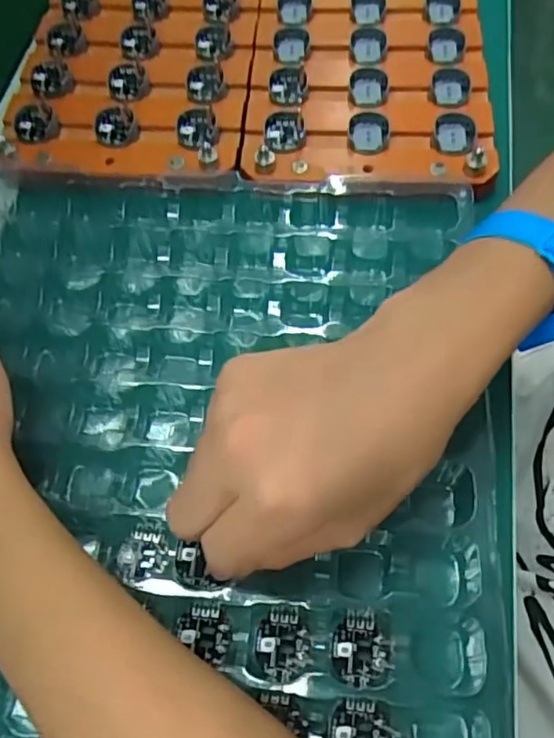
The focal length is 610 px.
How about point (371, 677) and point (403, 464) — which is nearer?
point (403, 464)

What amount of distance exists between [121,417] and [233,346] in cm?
6.6

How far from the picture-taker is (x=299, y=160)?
1.167 feet

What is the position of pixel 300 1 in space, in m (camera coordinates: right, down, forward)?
(0.016, -0.251, 0.424)

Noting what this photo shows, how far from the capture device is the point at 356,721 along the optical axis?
0.23 m

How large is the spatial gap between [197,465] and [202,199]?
0.19 metres

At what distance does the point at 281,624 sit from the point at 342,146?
26.7cm

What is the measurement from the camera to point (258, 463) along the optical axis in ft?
0.61

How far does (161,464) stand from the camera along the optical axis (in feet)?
0.95

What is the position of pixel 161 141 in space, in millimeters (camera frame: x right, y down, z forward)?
(-70, -137, 371)

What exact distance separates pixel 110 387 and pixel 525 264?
202mm

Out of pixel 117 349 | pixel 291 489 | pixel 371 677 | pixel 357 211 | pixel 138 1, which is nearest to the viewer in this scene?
pixel 291 489

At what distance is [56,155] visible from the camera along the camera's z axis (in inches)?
14.30

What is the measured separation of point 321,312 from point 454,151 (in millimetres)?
130

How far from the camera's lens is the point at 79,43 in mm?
412

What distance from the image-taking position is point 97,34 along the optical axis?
0.42 m

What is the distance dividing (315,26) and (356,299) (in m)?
0.21

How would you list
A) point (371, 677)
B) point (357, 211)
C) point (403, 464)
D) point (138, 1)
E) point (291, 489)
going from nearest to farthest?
point (291, 489)
point (403, 464)
point (371, 677)
point (357, 211)
point (138, 1)

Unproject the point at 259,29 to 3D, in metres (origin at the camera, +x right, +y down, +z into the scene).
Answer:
(-0.012, -0.233, 0.425)

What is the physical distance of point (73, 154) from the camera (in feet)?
1.21

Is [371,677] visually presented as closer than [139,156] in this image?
Yes

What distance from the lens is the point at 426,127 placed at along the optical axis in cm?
36.8

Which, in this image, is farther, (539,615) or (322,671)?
(539,615)
